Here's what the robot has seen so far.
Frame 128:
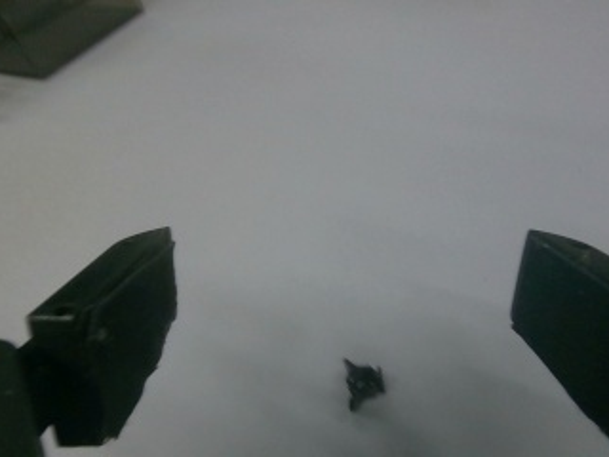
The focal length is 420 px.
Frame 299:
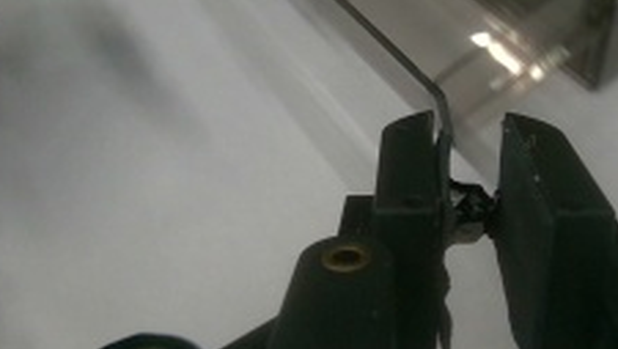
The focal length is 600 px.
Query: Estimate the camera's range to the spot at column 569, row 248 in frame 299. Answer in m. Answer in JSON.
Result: {"answer_m": 0.070}
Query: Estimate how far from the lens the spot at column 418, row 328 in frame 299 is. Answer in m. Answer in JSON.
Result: {"answer_m": 0.078}
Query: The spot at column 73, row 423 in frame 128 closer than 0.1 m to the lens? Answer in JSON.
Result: {"answer": true}
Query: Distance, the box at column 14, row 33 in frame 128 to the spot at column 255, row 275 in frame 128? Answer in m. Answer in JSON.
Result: {"answer_m": 0.279}
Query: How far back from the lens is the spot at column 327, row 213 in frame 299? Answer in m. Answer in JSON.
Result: {"answer_m": 0.221}
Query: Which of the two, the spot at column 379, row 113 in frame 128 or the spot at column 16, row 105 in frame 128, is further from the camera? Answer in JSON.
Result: {"answer": "spot at column 16, row 105 in frame 128"}
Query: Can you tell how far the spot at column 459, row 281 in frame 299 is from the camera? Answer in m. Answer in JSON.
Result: {"answer_m": 0.196}
